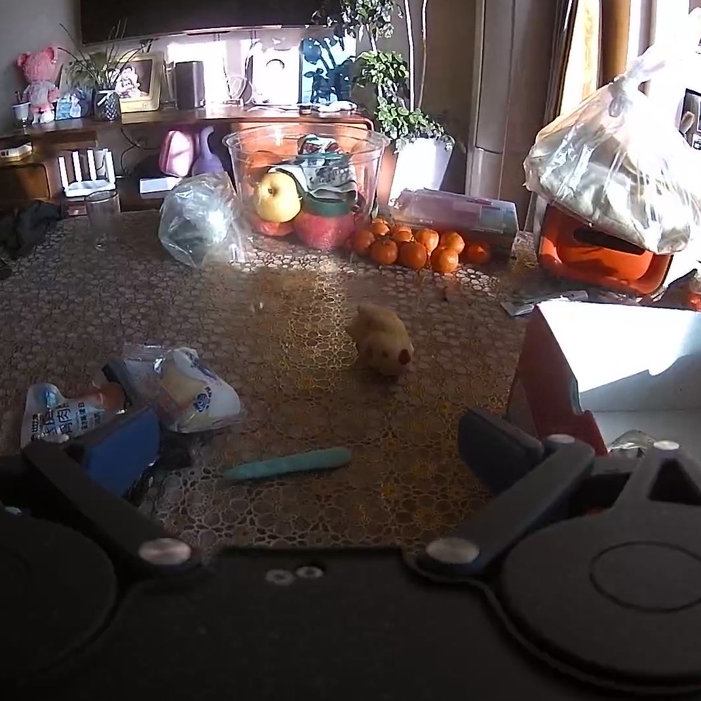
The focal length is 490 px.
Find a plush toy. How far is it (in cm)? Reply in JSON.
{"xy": [384, 342], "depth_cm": 42.2}
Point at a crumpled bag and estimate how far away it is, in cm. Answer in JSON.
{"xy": [197, 221], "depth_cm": 62.5}
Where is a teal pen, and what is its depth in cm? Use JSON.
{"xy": [289, 463], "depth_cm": 33.8}
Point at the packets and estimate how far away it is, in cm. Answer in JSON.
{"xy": [184, 388], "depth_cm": 34.7}
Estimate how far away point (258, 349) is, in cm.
47.8
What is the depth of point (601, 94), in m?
0.47
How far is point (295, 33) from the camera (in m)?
1.85
